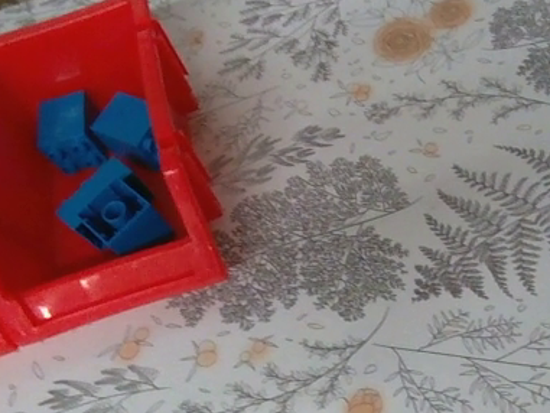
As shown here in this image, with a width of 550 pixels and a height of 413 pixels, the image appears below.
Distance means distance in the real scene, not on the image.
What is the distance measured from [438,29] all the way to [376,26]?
44mm

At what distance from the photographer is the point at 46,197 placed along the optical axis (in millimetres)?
389

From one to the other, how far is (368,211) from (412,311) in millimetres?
68

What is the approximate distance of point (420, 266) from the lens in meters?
0.311

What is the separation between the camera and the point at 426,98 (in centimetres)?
36.5

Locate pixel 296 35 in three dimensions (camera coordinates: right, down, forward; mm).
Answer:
(17, -125, 420)

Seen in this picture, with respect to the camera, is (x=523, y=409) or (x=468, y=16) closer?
(x=523, y=409)

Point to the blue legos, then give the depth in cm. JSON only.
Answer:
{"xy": [114, 201], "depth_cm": 33.0}

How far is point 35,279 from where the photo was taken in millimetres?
340

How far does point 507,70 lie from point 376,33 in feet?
0.318

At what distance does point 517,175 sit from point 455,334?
0.105m

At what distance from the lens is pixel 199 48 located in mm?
437

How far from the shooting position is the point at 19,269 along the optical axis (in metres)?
0.328

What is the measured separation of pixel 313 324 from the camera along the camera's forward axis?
0.311 m

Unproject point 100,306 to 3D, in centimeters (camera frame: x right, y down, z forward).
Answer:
(-9.2, 5.4, 31.1)

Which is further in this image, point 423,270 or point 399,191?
point 399,191

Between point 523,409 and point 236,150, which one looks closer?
point 523,409

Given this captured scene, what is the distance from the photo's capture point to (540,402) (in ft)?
0.855
